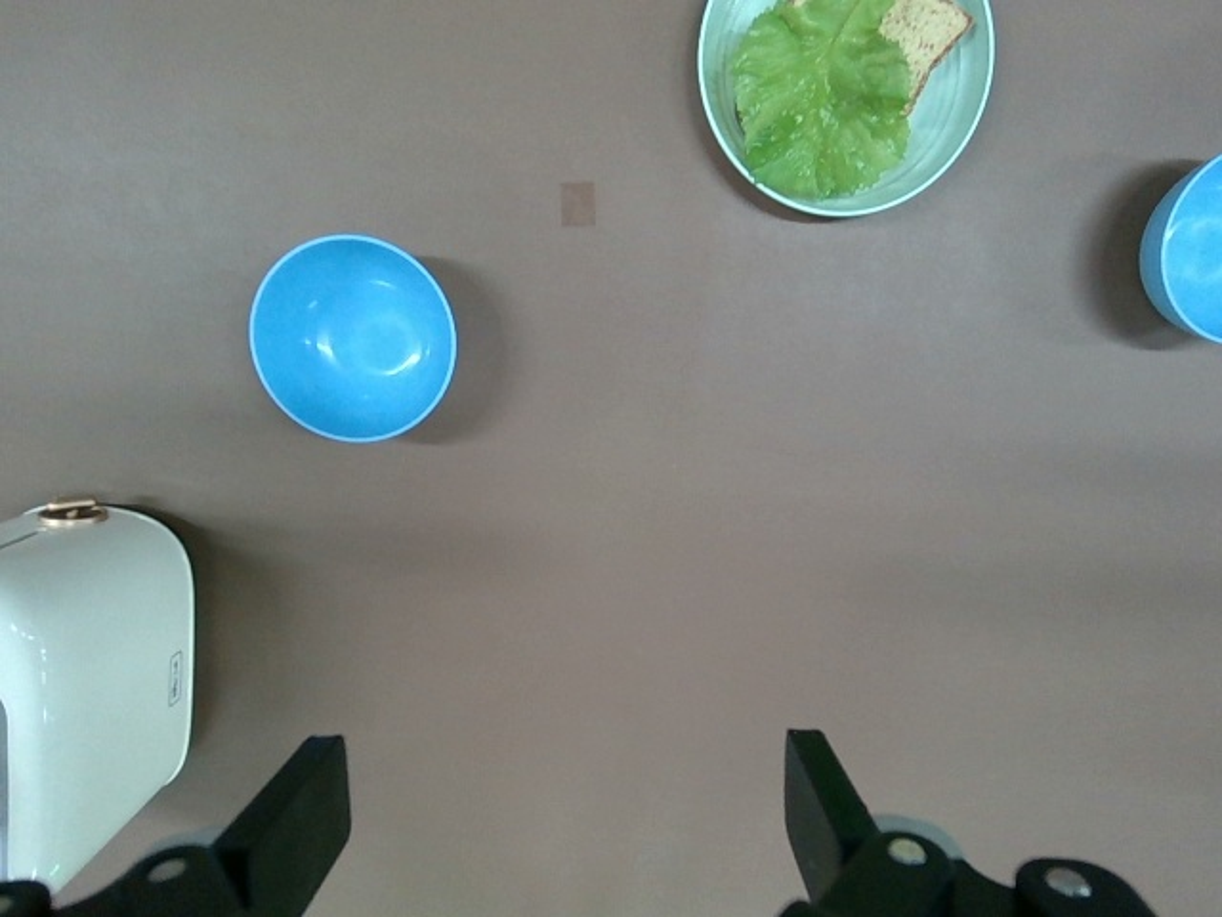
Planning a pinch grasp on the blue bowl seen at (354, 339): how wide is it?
13.4 cm
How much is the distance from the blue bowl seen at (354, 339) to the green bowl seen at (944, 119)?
44.2 cm
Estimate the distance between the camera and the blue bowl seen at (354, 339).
53.1 cm
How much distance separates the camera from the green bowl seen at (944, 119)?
50.8 cm
